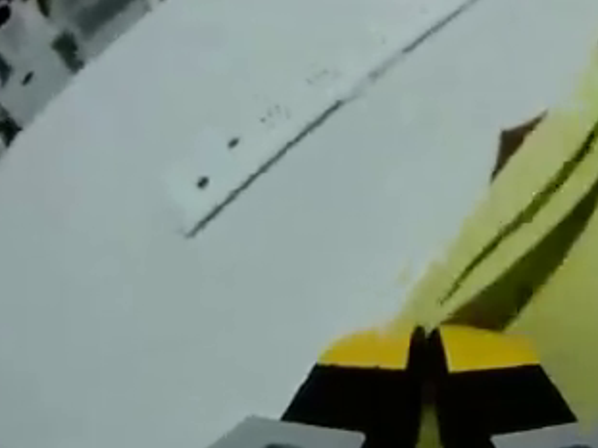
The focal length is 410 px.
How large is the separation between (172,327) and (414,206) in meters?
0.140

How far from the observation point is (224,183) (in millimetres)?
250

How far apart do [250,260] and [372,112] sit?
0.349 feet

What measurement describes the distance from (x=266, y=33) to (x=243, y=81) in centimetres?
7.3

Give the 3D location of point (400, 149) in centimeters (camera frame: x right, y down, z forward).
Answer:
(5.1, -3.8, 19.9)

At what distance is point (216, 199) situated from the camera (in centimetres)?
24.5

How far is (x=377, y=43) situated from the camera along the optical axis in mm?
262

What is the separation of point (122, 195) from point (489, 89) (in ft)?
0.902

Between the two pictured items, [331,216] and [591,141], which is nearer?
[591,141]

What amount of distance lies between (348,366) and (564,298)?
0.274 feet

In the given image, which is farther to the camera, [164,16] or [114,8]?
[114,8]

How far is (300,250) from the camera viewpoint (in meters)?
0.195

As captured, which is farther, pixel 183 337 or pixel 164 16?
pixel 164 16

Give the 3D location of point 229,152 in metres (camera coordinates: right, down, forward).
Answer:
(-0.047, -0.045, 0.265)

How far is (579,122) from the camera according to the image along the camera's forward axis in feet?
0.461

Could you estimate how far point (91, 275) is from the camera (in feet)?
0.887

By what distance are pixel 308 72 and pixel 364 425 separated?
0.829 ft

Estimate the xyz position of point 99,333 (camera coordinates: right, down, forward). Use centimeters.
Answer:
(-13.3, 7.3, 23.5)

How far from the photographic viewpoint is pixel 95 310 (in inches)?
9.77

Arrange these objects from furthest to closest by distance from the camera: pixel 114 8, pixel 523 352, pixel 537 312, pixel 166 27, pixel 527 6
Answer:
1. pixel 114 8
2. pixel 166 27
3. pixel 527 6
4. pixel 537 312
5. pixel 523 352

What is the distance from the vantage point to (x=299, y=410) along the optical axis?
0.078 m

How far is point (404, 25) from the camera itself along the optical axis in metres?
0.260

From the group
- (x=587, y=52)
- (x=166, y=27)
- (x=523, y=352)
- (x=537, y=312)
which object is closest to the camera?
(x=523, y=352)
